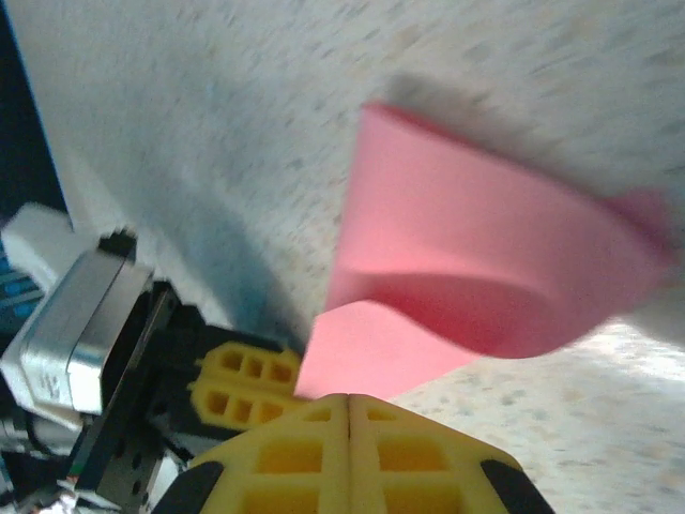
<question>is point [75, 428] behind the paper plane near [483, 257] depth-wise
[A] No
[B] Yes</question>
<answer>[B] Yes</answer>
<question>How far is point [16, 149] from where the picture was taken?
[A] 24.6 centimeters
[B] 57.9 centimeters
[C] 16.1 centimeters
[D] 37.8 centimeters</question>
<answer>[B] 57.9 centimeters</answer>
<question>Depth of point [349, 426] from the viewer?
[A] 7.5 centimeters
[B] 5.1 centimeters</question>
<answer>[A] 7.5 centimeters</answer>
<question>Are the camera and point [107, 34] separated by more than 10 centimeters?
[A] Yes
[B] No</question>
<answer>[A] Yes</answer>
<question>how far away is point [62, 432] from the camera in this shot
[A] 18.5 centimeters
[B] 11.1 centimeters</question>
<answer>[A] 18.5 centimeters</answer>
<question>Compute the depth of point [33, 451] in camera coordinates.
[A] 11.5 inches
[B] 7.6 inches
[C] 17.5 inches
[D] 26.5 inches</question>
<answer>[B] 7.6 inches</answer>
